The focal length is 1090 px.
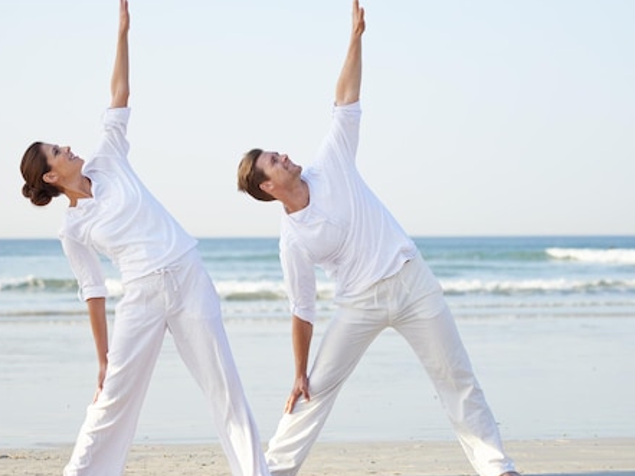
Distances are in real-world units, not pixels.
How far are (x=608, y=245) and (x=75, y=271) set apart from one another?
237 feet

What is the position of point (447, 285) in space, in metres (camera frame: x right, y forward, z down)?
(3.24, 27.27, 1.19)

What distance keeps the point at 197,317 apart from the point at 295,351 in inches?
22.4

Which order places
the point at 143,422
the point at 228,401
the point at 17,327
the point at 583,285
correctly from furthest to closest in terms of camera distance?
the point at 583,285 → the point at 17,327 → the point at 143,422 → the point at 228,401

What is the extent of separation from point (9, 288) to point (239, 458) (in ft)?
78.3

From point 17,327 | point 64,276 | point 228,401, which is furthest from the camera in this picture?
point 64,276

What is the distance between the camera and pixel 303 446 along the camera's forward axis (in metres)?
5.42

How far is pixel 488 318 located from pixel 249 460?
1199cm

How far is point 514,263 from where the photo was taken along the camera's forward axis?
39.1 meters

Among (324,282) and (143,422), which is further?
(324,282)

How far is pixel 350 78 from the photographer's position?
514 cm

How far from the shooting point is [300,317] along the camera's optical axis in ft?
16.9

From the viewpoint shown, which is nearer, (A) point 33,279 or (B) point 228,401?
(B) point 228,401

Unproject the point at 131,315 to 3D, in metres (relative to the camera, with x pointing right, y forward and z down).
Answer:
(-0.83, 4.87, 0.35)

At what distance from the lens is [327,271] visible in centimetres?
533

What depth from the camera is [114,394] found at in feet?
16.2

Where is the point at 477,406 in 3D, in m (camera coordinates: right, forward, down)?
(0.79, 5.38, 0.83)

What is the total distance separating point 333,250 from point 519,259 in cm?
3745

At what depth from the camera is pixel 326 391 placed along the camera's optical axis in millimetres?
5385

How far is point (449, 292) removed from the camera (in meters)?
24.3

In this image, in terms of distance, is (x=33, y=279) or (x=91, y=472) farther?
(x=33, y=279)

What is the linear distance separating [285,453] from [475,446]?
0.94m

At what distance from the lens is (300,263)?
5093mm
